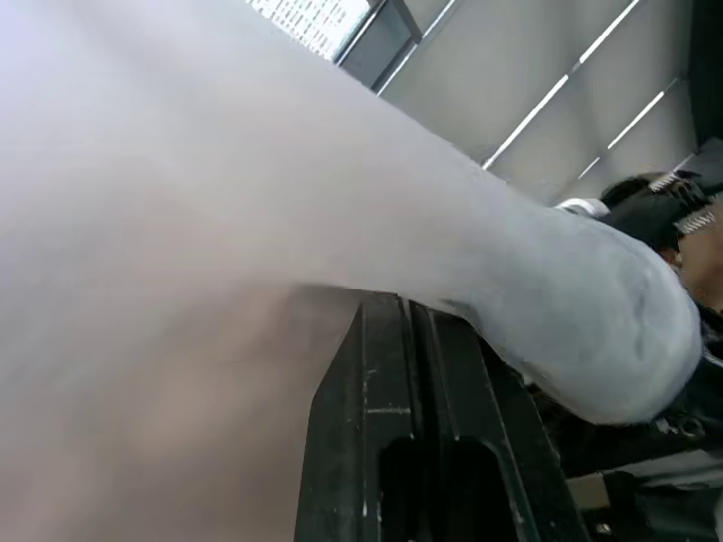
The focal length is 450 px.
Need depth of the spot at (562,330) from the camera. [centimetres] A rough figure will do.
Around 8 centimetres

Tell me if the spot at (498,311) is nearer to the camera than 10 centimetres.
Yes

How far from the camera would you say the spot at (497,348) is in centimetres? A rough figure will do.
Around 7 centimetres

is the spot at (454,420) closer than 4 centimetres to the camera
No

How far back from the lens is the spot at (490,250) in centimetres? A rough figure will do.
Around 7 centimetres

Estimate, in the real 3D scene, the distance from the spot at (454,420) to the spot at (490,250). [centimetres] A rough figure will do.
Around 3 centimetres

